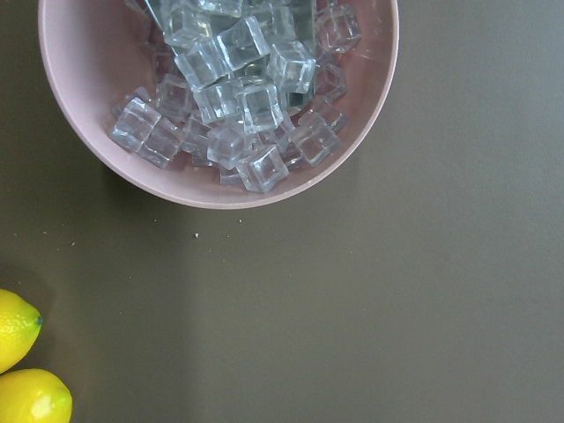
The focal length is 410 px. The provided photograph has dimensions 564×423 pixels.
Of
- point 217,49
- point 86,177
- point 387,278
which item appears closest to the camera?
point 217,49

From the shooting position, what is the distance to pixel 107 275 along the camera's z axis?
336 millimetres

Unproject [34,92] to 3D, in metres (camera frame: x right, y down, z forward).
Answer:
(-0.195, -0.092, 0.319)

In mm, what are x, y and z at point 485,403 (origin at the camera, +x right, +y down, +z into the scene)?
(182, 174, 366)

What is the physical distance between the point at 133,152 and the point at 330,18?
15.8cm

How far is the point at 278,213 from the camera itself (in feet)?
1.110

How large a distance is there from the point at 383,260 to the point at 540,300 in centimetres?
14.7

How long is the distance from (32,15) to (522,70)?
395mm

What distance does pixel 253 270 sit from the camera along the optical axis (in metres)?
0.342

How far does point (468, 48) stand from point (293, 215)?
19.9 centimetres

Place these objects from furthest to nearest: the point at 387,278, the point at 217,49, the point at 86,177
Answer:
the point at 387,278, the point at 86,177, the point at 217,49

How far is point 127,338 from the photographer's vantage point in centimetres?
34.2

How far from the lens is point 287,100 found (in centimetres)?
25.0

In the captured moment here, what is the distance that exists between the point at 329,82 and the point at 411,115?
0.297ft

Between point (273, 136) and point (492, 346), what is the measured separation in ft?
0.907

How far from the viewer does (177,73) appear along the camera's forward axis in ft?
0.891

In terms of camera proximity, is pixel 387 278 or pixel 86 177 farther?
pixel 387 278

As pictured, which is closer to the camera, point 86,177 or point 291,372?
point 86,177

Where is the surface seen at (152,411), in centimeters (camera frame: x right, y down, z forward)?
(-11.2, 17.2, 34.9)

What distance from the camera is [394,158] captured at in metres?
0.339

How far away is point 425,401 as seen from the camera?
0.362 m

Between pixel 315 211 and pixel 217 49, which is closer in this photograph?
pixel 217 49

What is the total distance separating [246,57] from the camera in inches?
9.31
